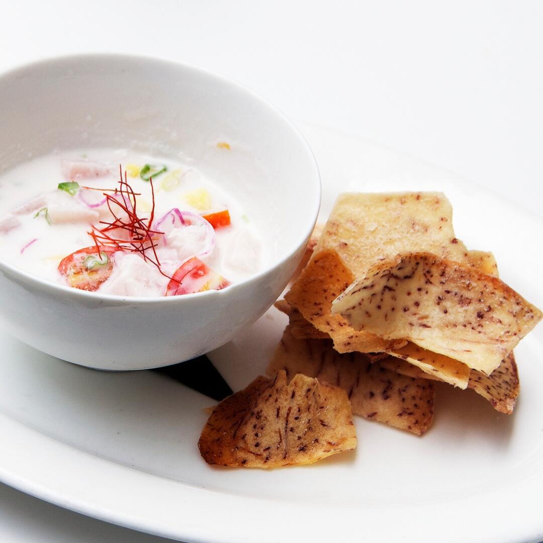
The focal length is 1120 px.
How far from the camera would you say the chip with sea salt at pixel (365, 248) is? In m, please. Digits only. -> 0.425
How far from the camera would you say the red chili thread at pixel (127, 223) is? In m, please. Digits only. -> 0.426
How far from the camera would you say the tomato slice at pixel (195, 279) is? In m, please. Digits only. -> 0.401
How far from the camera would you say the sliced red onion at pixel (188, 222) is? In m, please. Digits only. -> 0.434
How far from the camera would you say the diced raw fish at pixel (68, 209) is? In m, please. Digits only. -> 0.421
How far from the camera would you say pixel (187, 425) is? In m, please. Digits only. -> 0.390
